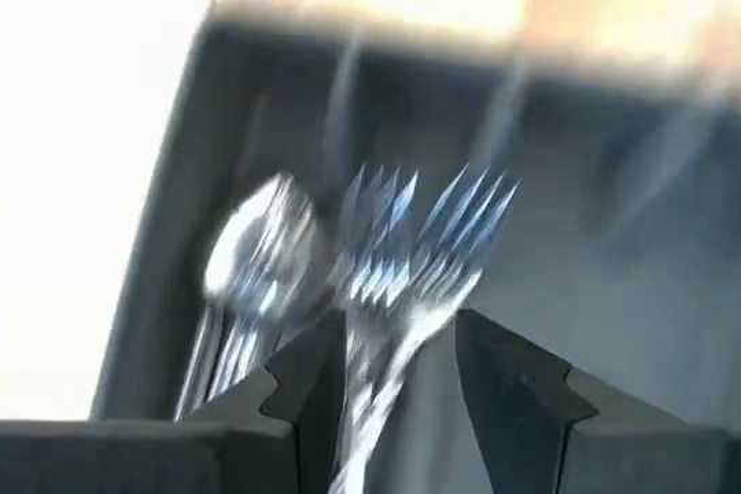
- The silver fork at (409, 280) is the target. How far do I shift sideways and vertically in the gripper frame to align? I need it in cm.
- Move the gripper 1.0 cm to the right and 2.2 cm down.
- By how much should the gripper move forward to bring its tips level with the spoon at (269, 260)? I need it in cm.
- Close to 7.8 cm.
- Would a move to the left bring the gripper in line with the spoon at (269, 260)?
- Yes.
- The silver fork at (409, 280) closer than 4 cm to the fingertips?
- No.
